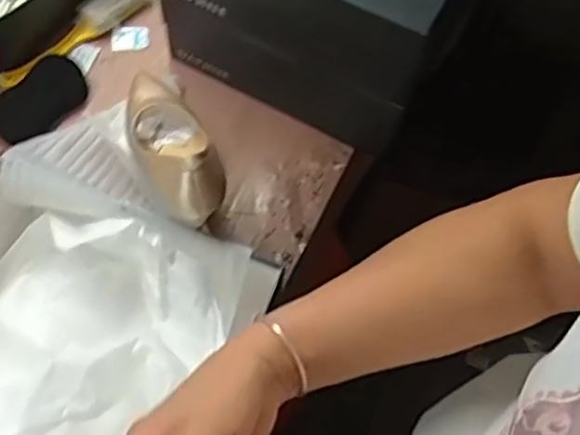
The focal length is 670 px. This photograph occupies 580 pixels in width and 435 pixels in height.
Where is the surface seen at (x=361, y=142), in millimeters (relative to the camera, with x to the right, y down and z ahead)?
(83, -91, 810)

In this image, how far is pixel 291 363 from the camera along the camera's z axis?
0.43 meters

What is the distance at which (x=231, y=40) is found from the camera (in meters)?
0.73

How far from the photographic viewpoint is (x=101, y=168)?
72.6 centimetres

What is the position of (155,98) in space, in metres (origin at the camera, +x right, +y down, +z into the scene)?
(-0.141, -0.124, 0.688)

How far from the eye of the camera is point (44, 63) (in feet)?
2.49

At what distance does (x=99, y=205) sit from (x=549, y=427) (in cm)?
44.2

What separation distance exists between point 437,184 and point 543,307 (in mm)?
734

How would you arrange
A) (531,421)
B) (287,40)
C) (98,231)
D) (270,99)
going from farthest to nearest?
(270,99) > (287,40) > (98,231) > (531,421)

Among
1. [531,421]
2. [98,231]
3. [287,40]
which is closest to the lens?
[531,421]

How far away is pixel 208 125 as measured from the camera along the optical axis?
765 millimetres

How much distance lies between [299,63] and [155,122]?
171mm

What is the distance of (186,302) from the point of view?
628 millimetres

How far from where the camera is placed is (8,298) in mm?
648

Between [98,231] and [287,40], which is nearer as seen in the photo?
[98,231]

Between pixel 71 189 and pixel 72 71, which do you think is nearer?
pixel 71 189

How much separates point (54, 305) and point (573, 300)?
456 mm

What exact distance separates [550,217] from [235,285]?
285 millimetres

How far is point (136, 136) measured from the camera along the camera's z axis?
68.3 cm

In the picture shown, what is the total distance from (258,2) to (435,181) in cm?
59.6

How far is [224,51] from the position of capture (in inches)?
29.71

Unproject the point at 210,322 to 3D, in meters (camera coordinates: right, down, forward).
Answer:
(-0.074, 0.094, 0.624)
